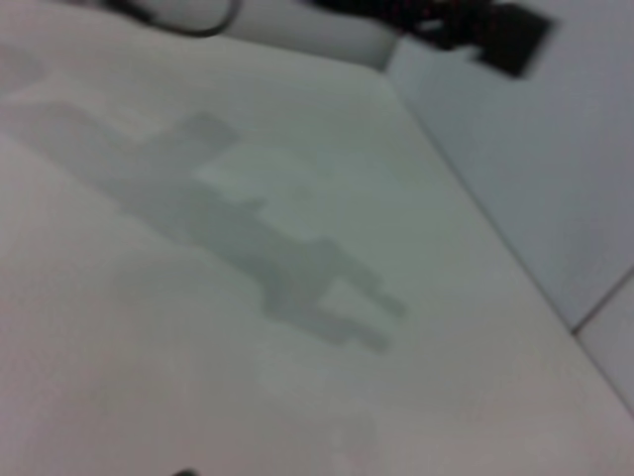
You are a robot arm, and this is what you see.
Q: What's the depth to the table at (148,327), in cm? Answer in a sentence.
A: The estimated depth of the table at (148,327) from the camera is 35.2cm.
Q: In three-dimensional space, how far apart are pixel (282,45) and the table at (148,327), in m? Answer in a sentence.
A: A string stretched from pixel (282,45) to the table at (148,327) would measure 0.441m.
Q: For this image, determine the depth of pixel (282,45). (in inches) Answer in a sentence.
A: Pixel (282,45) sits 27.3in from the camera.
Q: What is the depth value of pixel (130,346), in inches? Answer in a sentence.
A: Measured from the camera, pixel (130,346) is 13.3in away.
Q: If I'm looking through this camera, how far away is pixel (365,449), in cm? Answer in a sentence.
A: Along the camera's viewing axis, pixel (365,449) is 34.3cm out.
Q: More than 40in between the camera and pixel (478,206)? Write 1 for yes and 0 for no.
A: 0
